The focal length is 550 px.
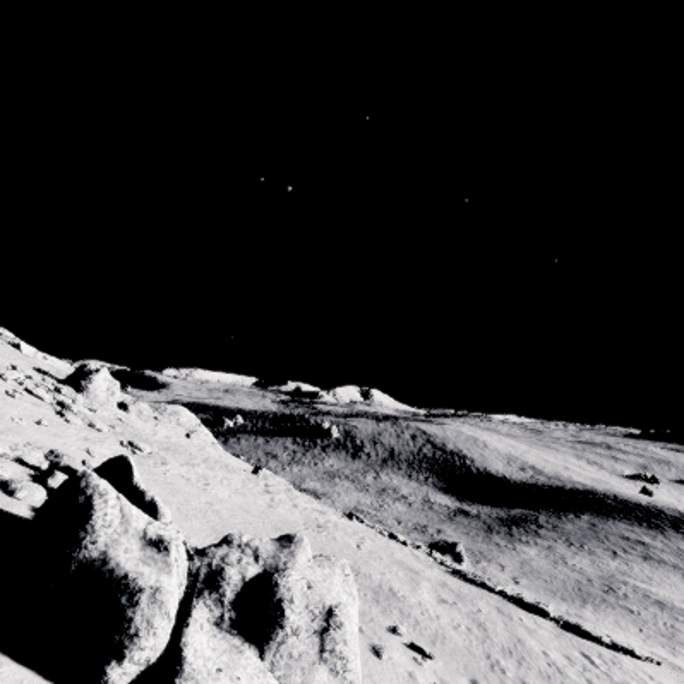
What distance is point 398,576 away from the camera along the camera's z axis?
22289 millimetres

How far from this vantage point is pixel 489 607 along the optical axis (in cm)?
2245

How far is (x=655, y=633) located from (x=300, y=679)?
37.1 m

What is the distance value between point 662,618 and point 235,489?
33573mm

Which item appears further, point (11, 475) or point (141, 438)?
point (141, 438)

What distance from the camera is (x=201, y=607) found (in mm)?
9177

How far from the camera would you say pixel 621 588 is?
4606 cm

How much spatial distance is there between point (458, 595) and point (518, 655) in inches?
186

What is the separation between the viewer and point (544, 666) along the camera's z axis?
1790 cm

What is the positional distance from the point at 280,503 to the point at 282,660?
65.3 feet

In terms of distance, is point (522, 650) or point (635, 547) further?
point (635, 547)

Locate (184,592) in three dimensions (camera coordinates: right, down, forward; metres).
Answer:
(-2.68, 4.27, 9.40)

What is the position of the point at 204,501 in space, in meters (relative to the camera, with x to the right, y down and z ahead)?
(-5.41, 6.34, 21.77)

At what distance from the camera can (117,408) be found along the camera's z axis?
37.5 m

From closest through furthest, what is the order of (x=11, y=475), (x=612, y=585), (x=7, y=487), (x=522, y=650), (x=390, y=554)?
(x=7, y=487) < (x=11, y=475) < (x=522, y=650) < (x=390, y=554) < (x=612, y=585)

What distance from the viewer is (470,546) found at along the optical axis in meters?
57.4

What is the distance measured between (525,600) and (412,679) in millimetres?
14507

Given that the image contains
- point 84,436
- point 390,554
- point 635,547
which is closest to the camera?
point 84,436

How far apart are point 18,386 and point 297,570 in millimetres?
20284

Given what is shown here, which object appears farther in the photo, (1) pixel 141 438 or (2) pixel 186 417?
(2) pixel 186 417

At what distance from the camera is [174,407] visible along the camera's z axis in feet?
176

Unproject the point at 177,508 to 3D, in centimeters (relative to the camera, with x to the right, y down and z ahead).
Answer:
(-562, 571, 1883)

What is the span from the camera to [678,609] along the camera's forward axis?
4305 cm
